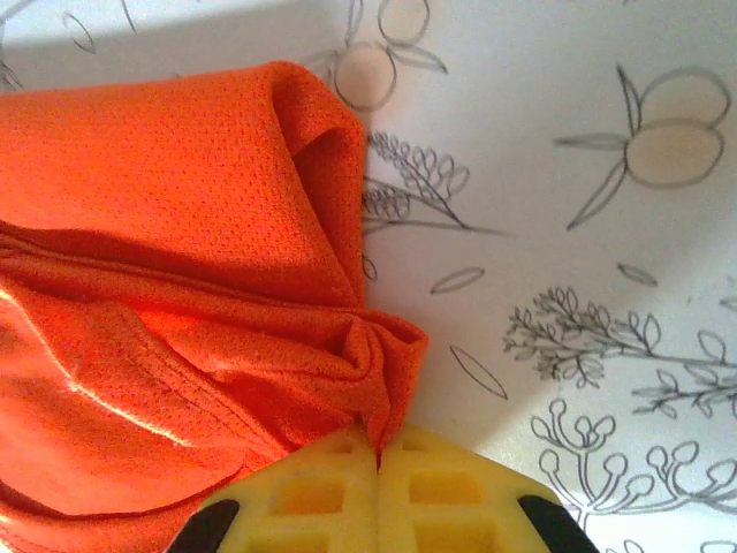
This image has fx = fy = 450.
**Which one is closer up, the table cover near (576, 230) or the point at (456, 433)?**
The table cover near (576, 230)

**Could you check if the point at (690, 385) is closer to the camera than 0.1 meters? Yes or no?**
Yes

**At what distance from the camera does the point at (235, 294) appear? Answer in metres.**
Around 0.089 meters

**Estimate how far from the lens the point at (540, 287) is. Answer in metres.**
Around 0.075 meters

**distance from camera to the point at (71, 93)? Answer in metres.**
Around 0.085 meters

